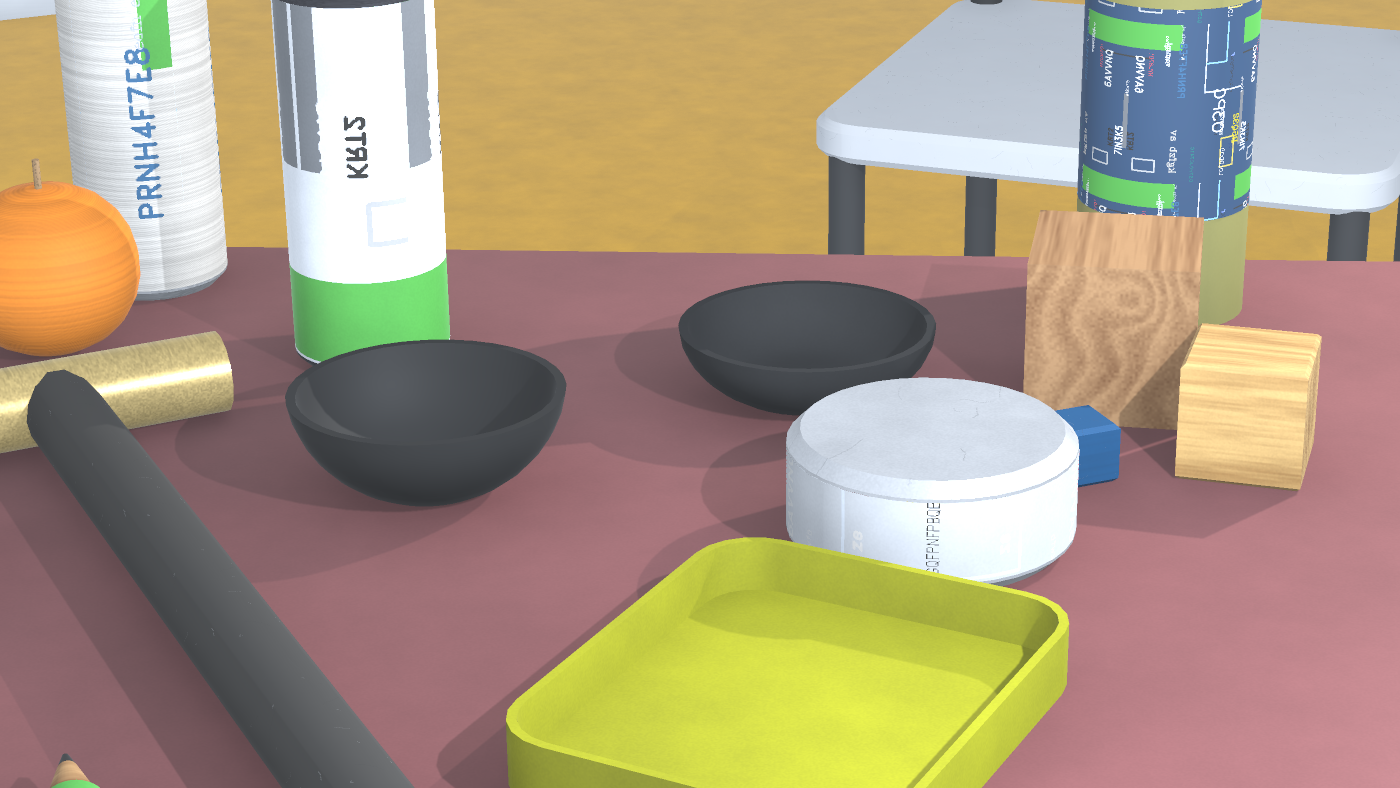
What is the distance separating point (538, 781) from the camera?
2.264 ft

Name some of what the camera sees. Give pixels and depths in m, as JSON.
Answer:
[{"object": "bowl", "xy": [803, 341], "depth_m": 0.964}]

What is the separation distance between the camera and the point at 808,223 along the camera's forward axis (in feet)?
10.978

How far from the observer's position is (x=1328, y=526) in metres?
0.839

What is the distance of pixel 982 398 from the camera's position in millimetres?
843

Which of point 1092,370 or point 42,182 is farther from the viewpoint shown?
point 42,182

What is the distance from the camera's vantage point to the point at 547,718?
71.9cm

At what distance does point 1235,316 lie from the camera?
39.43 inches

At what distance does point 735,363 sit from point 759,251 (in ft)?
7.752

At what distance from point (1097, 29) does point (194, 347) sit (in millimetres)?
322

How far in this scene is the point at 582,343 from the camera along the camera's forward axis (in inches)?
38.80

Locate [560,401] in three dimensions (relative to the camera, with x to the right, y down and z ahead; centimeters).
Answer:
(-4.2, 0.2, 85.6)

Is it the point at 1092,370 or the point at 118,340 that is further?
the point at 118,340

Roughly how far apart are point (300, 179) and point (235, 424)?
84mm

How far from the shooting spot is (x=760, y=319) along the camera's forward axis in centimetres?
96.5

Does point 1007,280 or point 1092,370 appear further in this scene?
point 1007,280

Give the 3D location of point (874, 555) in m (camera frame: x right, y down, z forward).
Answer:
(0.049, 0.045, 0.796)

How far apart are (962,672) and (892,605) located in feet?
0.121
